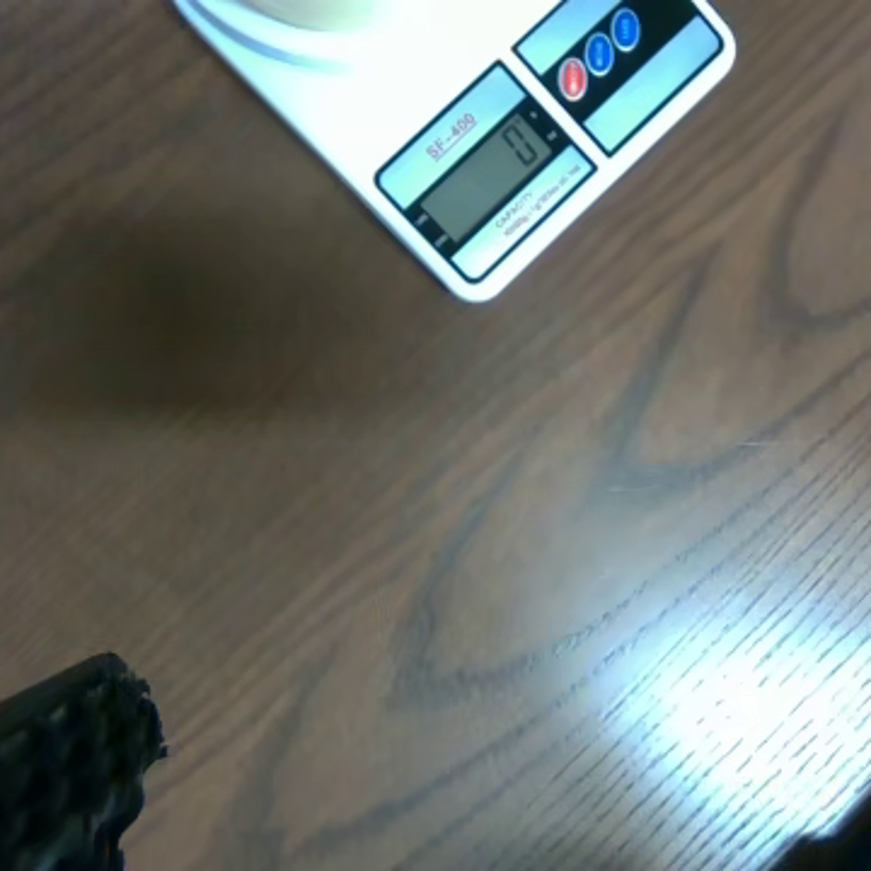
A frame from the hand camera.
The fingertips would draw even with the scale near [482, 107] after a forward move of 25 centimetres.
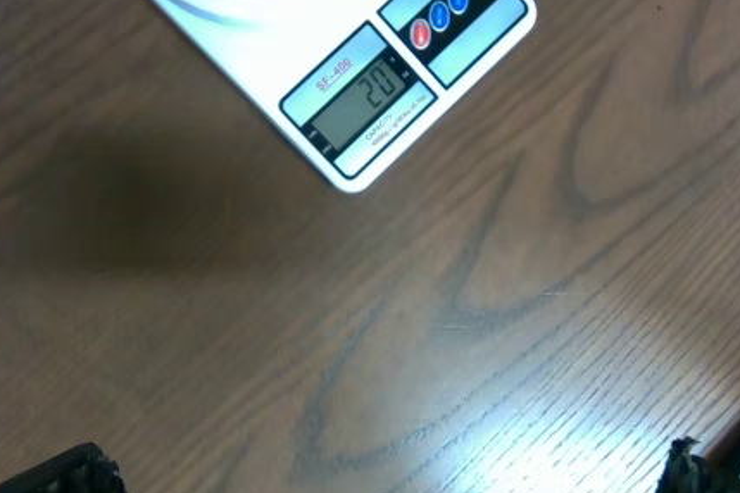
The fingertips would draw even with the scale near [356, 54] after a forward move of 25 centimetres.
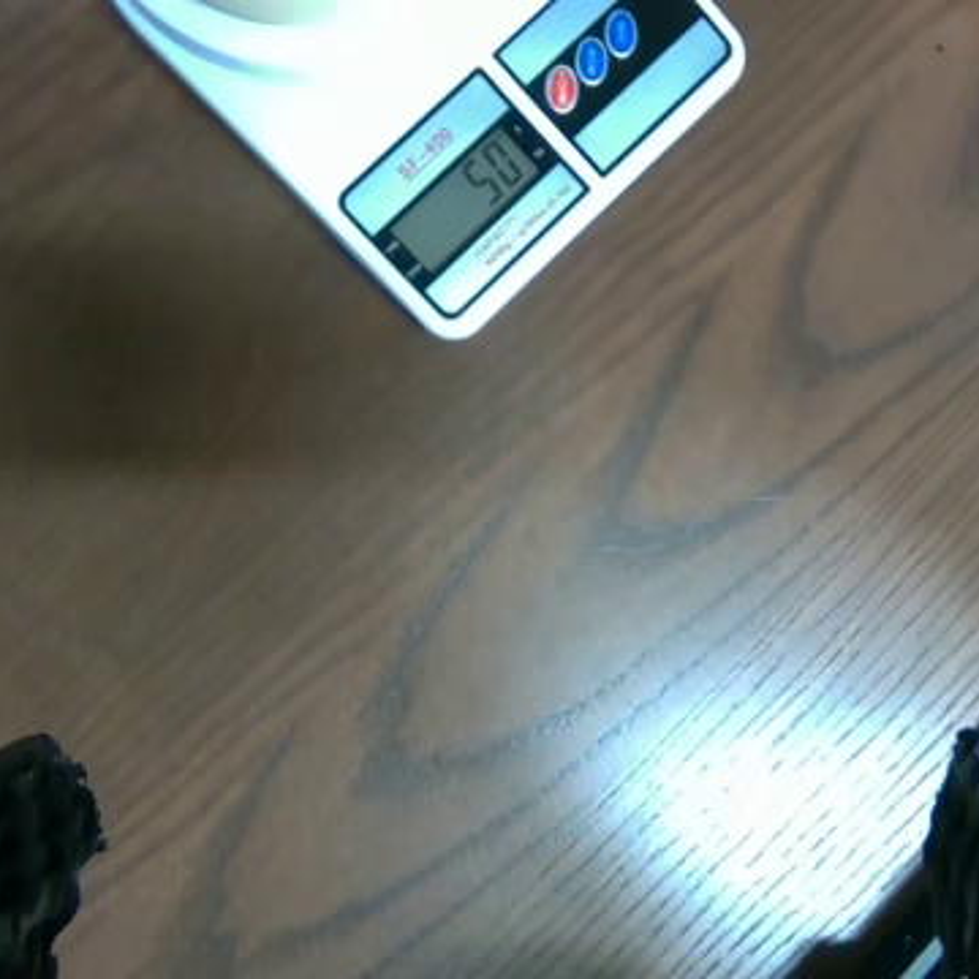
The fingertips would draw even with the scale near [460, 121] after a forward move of 25 centimetres.
